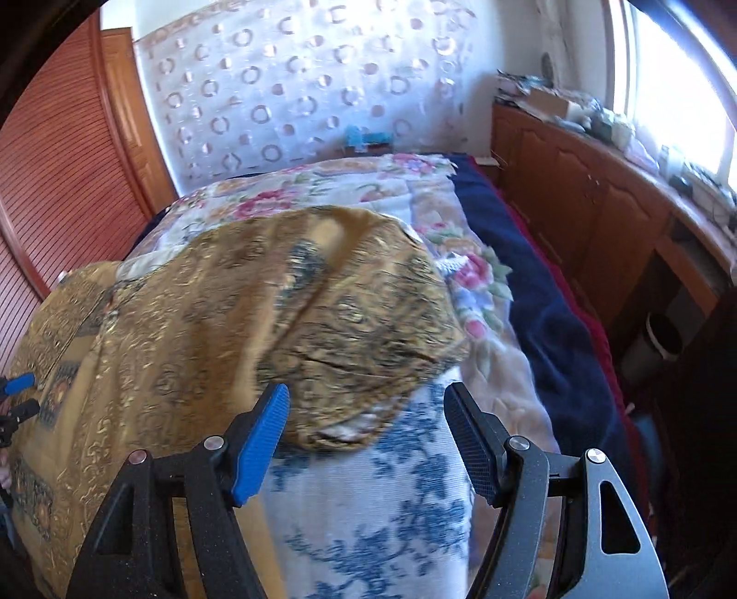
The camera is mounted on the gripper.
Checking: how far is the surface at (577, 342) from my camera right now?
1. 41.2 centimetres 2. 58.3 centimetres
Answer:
1
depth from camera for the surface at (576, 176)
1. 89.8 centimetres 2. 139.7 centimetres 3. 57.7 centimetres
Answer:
1
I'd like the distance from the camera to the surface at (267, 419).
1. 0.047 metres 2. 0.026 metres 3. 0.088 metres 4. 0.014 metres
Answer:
3
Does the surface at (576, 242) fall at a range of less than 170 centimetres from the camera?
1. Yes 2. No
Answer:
1
